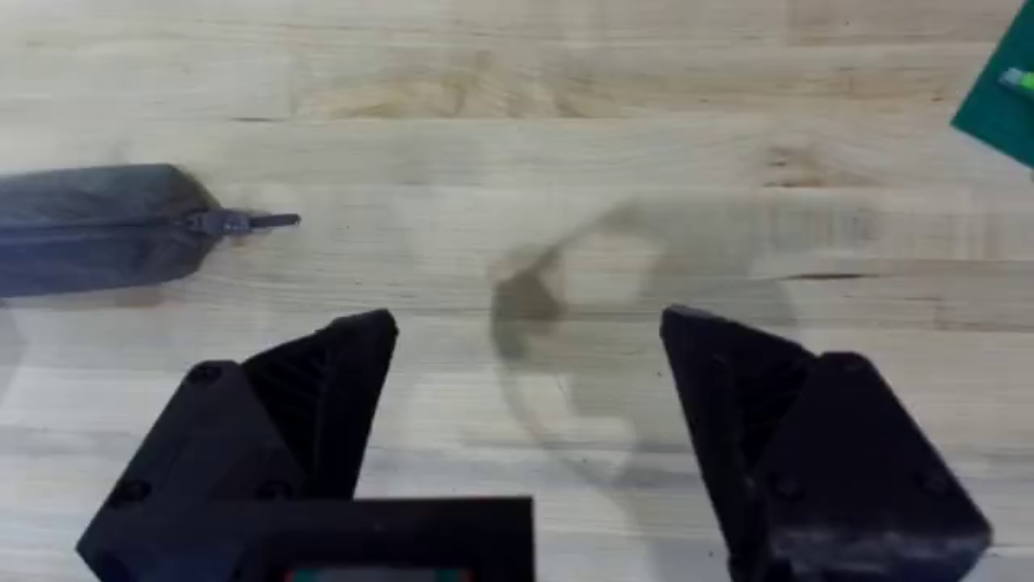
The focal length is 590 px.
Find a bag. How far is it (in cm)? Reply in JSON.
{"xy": [120, 225], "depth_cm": 35.7}
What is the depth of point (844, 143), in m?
0.380
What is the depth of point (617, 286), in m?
0.397
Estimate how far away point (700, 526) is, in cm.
39.8
